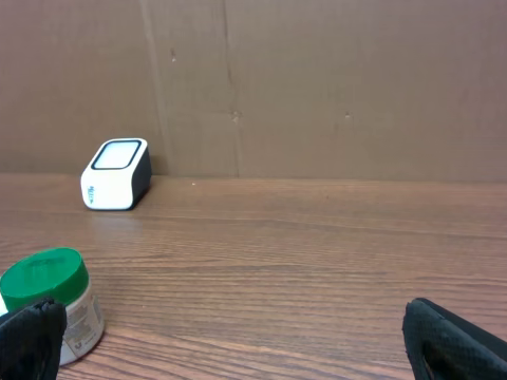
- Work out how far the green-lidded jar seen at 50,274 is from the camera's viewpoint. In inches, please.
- 11.2 inches
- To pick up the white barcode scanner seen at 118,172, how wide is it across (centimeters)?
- 11.4 centimeters
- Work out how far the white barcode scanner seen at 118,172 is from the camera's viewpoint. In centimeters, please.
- 55.2 centimeters
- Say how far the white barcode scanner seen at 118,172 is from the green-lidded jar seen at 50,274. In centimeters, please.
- 28.6 centimeters
